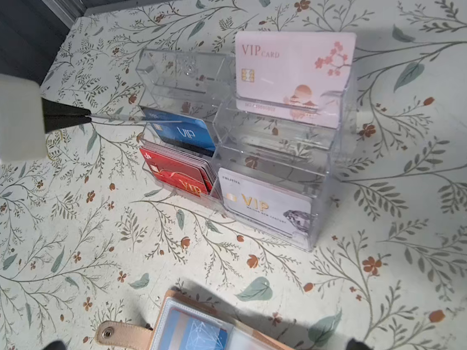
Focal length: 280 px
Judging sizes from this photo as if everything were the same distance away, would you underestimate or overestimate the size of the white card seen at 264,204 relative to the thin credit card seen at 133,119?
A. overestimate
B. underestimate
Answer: A. overestimate
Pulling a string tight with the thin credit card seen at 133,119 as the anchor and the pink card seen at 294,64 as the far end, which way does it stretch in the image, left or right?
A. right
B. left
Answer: A. right
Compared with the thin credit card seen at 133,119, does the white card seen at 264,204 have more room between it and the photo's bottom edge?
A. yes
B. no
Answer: B. no
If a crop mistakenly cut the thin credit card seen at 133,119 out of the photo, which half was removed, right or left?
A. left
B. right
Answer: A. left
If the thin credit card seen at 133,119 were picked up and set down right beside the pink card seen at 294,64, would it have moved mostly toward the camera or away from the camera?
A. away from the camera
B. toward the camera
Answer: B. toward the camera
